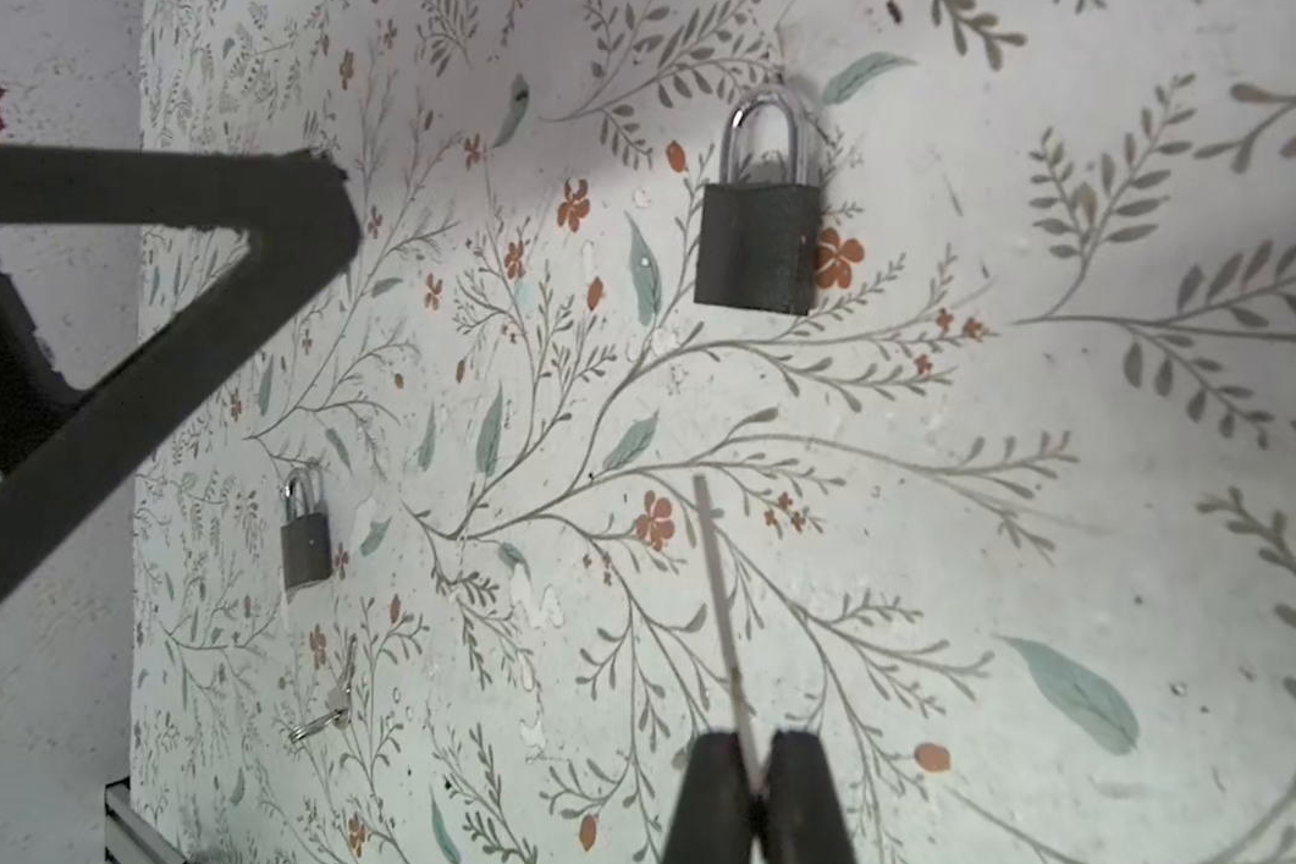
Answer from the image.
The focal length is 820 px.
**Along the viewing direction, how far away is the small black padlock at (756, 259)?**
It's roughly 0.190 m from the lens.

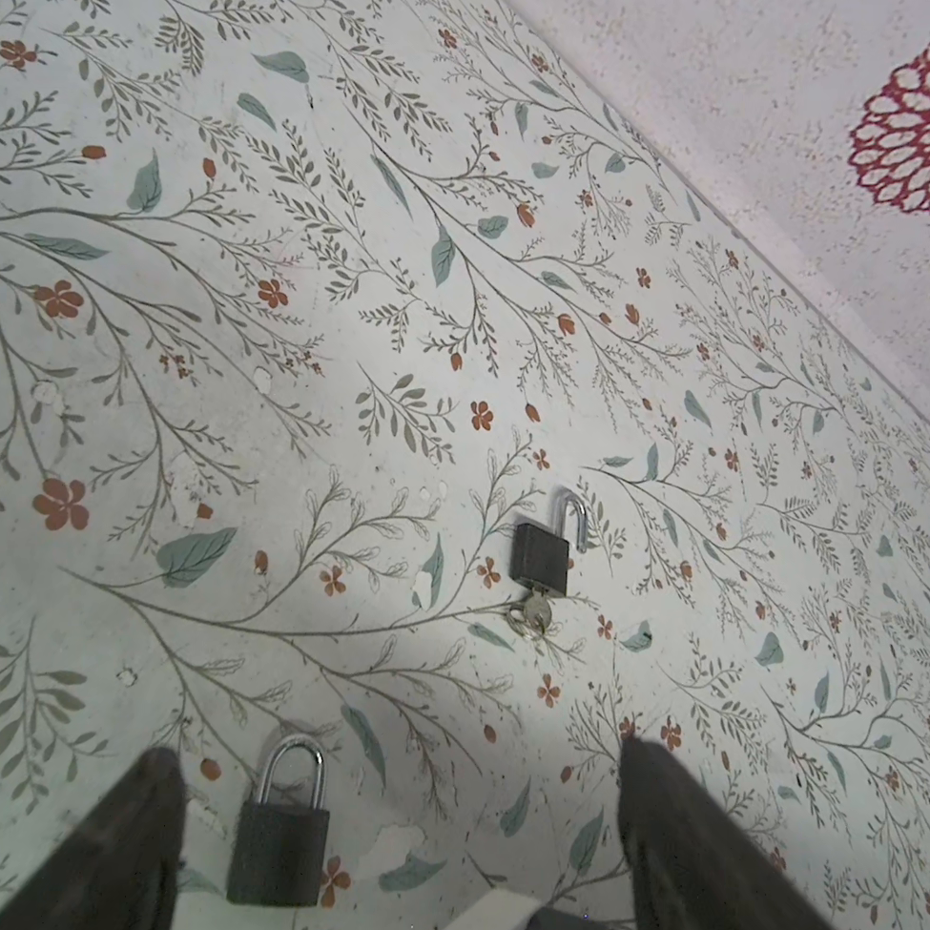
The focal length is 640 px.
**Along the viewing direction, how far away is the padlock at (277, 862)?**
It's roughly 0.224 m from the lens.

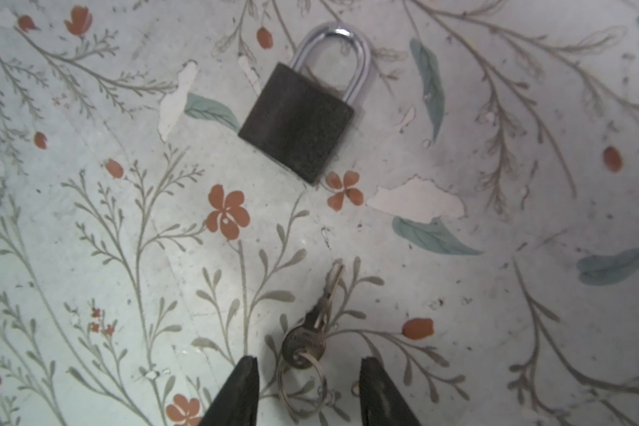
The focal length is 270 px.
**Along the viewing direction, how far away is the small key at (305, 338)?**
It's roughly 0.103 m from the lens.

